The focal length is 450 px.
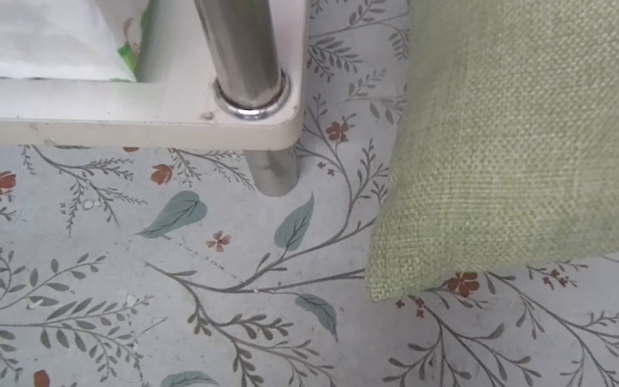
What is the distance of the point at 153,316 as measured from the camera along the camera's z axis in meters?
0.223

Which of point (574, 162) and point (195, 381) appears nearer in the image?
point (574, 162)

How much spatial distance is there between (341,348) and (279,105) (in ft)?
0.346

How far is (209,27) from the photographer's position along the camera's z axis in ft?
0.532

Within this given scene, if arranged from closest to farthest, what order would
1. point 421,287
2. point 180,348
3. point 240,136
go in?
point 421,287, point 240,136, point 180,348

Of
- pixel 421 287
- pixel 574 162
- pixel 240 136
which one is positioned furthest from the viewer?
pixel 240 136

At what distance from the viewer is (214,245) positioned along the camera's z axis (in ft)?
0.783

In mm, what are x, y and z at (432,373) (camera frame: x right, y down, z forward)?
(58, 78, 199)

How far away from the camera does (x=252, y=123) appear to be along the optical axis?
19.0cm

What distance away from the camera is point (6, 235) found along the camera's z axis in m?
0.249

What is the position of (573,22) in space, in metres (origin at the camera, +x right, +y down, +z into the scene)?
(0.088, -0.053, 0.146)

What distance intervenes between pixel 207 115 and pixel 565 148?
13.4 centimetres

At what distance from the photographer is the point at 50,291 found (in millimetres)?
233

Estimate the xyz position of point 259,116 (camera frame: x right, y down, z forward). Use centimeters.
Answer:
(-1.8, -2.7, 19.1)

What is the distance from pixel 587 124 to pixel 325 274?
0.135 m

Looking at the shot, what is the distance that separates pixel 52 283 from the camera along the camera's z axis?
235 mm

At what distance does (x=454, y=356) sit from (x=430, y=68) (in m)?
0.122

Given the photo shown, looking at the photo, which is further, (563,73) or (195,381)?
(195,381)

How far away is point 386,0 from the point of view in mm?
315

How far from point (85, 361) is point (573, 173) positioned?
0.215m

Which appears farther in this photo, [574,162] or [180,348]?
[180,348]

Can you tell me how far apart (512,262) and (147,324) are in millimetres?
167

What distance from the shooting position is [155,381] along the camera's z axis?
209mm
